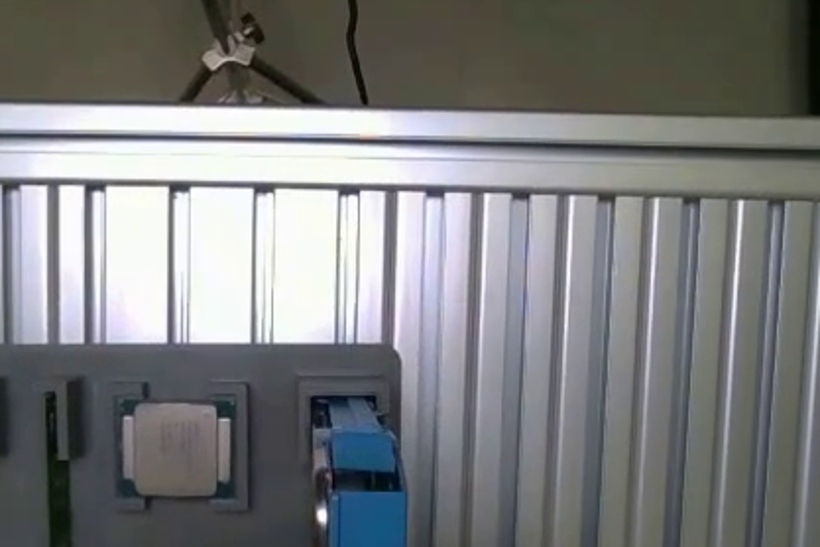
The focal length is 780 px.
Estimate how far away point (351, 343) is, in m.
0.365
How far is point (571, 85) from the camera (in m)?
1.111
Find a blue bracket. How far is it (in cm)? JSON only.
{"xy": [368, 483], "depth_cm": 21.4}
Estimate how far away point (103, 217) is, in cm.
36.2
